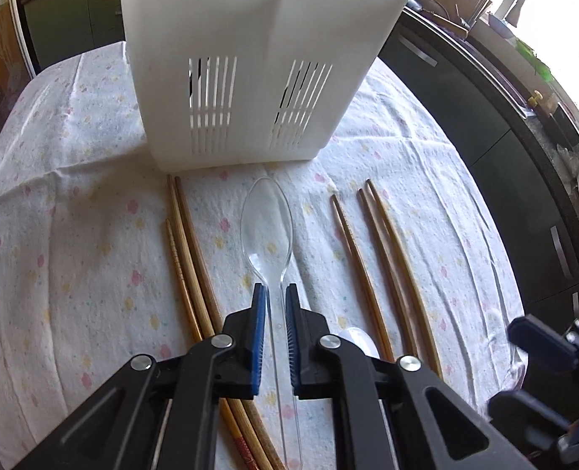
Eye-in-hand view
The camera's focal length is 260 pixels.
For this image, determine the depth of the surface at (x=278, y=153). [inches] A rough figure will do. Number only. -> 8
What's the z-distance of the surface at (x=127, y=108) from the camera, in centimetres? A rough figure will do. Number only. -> 19
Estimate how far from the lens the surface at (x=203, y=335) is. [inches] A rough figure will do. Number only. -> 5
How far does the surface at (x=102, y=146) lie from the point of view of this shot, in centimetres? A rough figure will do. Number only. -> 17
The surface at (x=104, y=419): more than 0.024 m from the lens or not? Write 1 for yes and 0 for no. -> 1
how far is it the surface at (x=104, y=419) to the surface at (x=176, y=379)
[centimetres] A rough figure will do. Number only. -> 3
